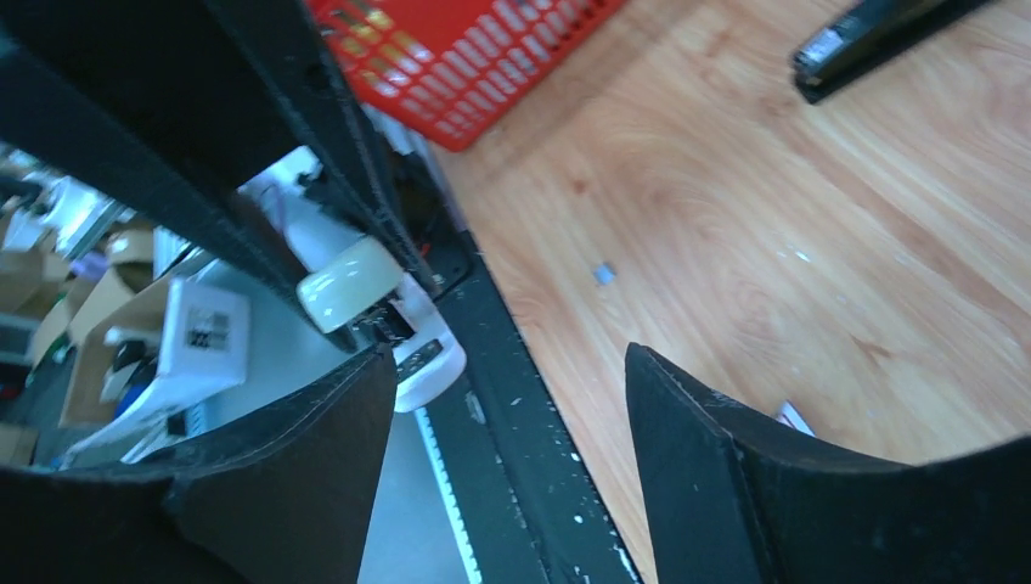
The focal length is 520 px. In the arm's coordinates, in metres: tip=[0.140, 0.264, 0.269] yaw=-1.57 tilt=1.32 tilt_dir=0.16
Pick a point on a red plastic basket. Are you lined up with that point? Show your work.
Red plastic basket: pixel (441, 60)
Going straight down, the gripper lands at: (706, 441)
Gap right in the picture ≈ -0.161 m
Gap up in the picture ≈ 0.335 m
Picture right, in the arm's axes = (cos(yaw), sin(yaw)) = (cos(-1.57), sin(-1.57)) = (0.001, -1.000)
Picture up, in the arm's axes = (-sin(yaw), cos(yaw)) = (1.000, 0.001)
Move = gap right × picture right + gap up × picture up = -0.161 × (0.001, -1.000) + 0.335 × (1.000, 0.001) = (0.335, 0.161) m
New position = tip + move = (0.140, 0.264) + (0.335, 0.161) = (0.475, 0.425) m
Length of the move = √(0.335² + 0.161²) = 0.372 m
Lined up (within 0.02 m)? 0.372 ≥ 0.02, so no
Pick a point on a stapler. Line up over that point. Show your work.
Stapler: pixel (878, 29)
Going straight down, the gripper lands at: (706, 441)
Gap right in the picture ≈ 0.156 m
Gap up in the picture ≈ 0.250 m
Picture right, in the arm's axes = (cos(yaw), sin(yaw)) = (cos(-1.57), sin(-1.57)) = (0.001, -1.000)
Picture up, in the arm's axes = (-sin(yaw), cos(yaw)) = (1.000, 0.001)
Move = gap right × picture right + gap up × picture up = 0.156 × (0.001, -1.000) + 0.250 × (1.000, 0.001) = (0.250, -0.156) m
New position = tip + move = (0.140, 0.264) + (0.250, -0.156) = (0.390, 0.108) m
Length of the move = √(0.250² + (-0.156)²) = 0.295 m
Lined up to begin with (within 0.02 m)? 0.295 ≥ 0.02, so no
